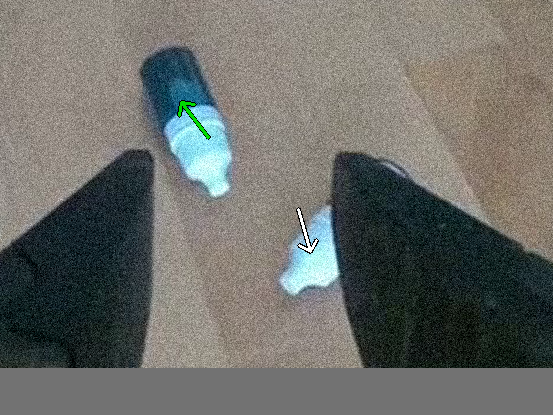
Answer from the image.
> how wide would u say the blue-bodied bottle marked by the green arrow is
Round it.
Maybe 2 cm.
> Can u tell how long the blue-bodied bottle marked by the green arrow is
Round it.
5 cm end to end.
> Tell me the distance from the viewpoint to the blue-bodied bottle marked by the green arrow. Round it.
Looks like 23 cm.
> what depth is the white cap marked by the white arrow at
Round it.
About 21 cm from the camera.
